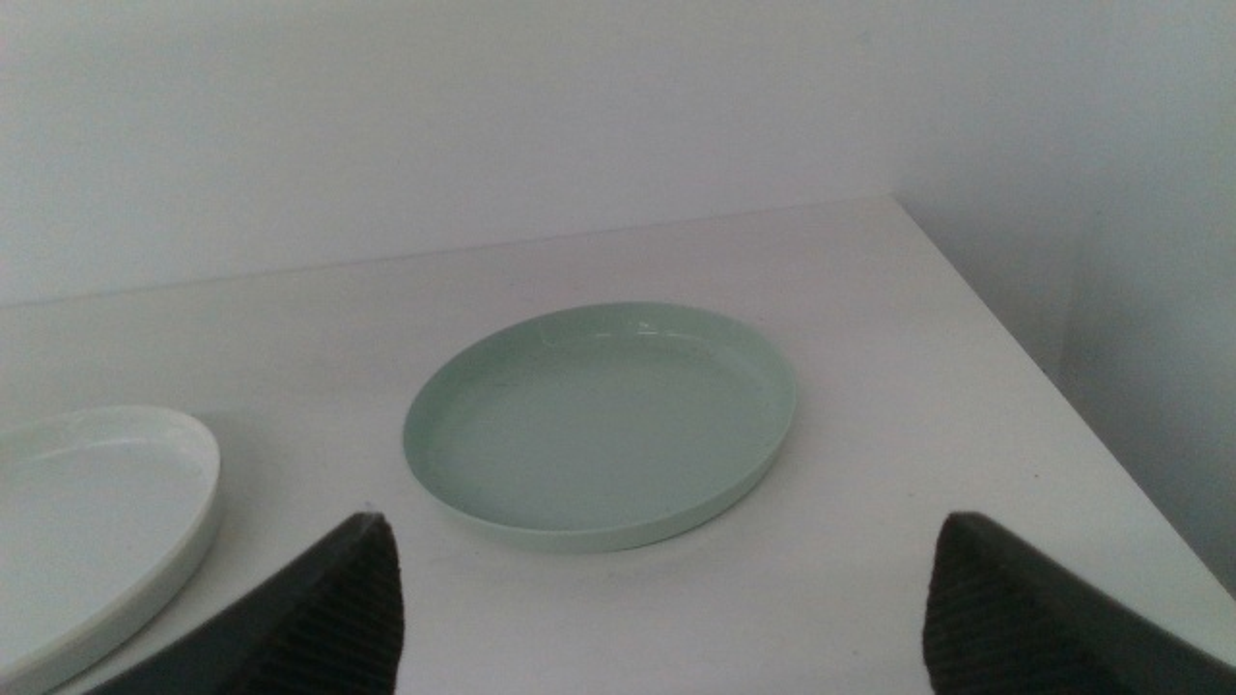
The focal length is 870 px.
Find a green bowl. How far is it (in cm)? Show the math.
Position in the image: (603, 419)
Edges: (404, 427), (790, 427)
Apparent size = 790 − 404 = 386 px
Actual size ≈ 17.9 cm
Distance from the camera = focal length × actual size ÷ apparent size = 870 × 17.9 ÷ 386 = 40.3 cm
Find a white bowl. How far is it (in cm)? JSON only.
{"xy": [87, 512], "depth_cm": 40.4}
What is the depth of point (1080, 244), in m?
0.657
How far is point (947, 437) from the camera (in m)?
0.398
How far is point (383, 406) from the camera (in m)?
0.465
